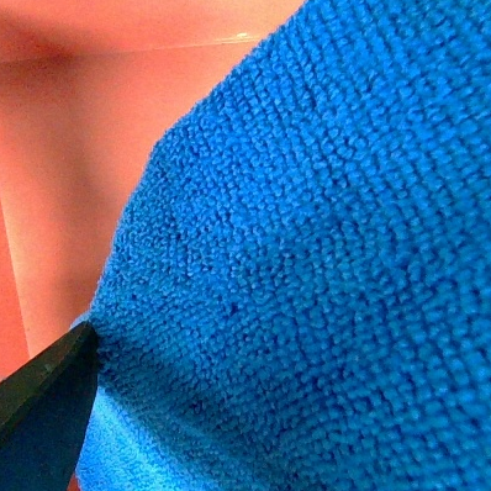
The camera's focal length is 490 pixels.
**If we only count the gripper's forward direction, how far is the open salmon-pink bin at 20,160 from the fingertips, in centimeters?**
Close to 20.3 cm.

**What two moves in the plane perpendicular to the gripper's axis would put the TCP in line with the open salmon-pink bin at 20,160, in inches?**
It's 5.9 in left and 1.7 in down in the gripper's frame.

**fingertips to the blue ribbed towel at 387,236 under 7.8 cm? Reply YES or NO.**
YES.

